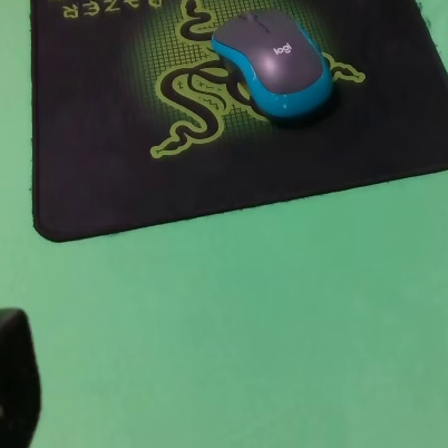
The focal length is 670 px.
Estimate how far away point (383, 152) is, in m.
0.425
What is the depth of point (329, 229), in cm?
39.7
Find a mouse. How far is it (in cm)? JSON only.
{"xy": [274, 64], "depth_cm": 41.7}
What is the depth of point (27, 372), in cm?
11.8
